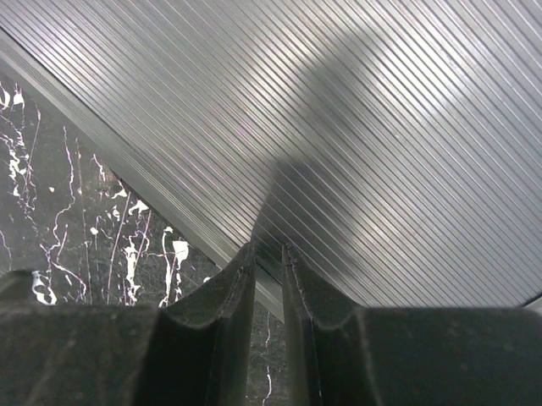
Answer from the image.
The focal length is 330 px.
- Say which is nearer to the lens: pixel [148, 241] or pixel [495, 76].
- Pixel [495, 76]
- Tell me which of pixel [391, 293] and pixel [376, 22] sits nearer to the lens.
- Pixel [376, 22]
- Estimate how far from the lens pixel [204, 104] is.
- About 13.6 cm
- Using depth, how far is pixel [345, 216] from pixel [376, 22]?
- About 7.5 cm
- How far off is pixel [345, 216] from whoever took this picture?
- About 14.3 cm
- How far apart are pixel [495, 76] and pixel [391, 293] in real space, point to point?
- About 9.8 cm
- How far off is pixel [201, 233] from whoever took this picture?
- About 16.0 cm
